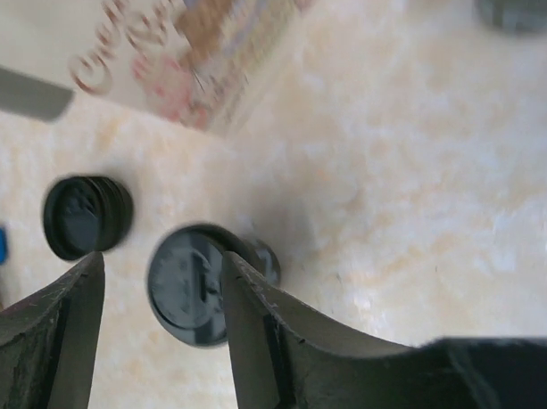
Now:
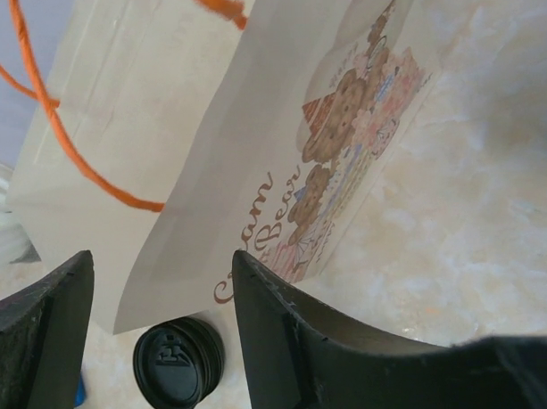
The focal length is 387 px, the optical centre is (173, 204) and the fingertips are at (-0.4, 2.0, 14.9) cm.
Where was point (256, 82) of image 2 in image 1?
out of view
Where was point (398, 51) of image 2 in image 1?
out of view
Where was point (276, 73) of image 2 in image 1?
out of view
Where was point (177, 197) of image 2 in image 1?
out of view
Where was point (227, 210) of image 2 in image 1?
out of view
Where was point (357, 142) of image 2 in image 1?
out of view
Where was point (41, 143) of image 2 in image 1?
out of view
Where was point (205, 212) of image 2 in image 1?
out of view
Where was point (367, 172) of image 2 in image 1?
[288, 27]
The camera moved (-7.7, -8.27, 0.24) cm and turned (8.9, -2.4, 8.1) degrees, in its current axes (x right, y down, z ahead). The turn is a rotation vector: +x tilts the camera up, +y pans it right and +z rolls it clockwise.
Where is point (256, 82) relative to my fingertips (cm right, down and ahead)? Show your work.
Match in image 1: out of view, so can't triangulate
Depth ≈ 15.2 cm
Right of the camera = (x − centre x) × depth / focal length = (256 − 173) × 15.2 / 387 = 3.3 cm
Down from the camera = (y − centre y) × depth / focal length = (82 − 204) × 15.2 / 387 = -4.8 cm
Offset = (right, down, depth) − fingertips = (3.3, -4.8, 15.2) − (-0.4, 2.0, 14.9) = (3.7, -6.8, 0.3) cm
Would closing now pinch that exact spot? no
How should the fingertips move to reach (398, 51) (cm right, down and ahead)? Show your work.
Match in image 1: out of view, so can't triangulate
Depth ≈ 24.4 cm
Right of the camera ≈ 14.4 cm
Down from the camera ≈ -9.8 cm
Offset = (right, down, depth) − fingertips = (14.4, -9.8, 24.4) − (-0.4, 2.0, 14.9) = (14.8, -11.8, 9.5) cm
Would closing now pinch that exact spot? no
